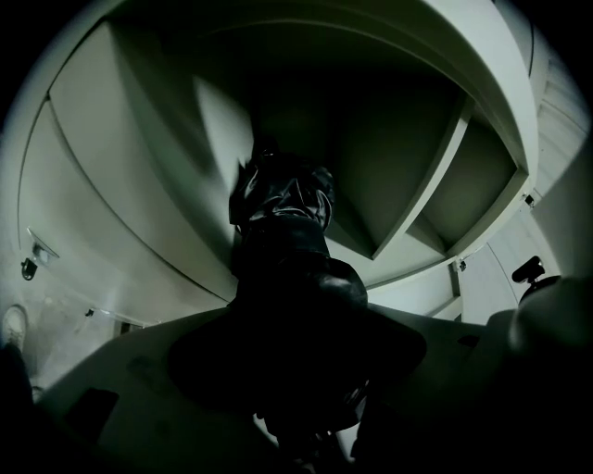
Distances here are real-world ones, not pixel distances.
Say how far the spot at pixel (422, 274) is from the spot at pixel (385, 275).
9.0 centimeters
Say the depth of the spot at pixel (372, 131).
18.2 centimeters
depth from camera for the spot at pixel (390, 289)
22.0 centimeters
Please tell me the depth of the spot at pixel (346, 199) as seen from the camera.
31.9 centimeters
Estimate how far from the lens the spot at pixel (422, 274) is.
22.4 centimeters
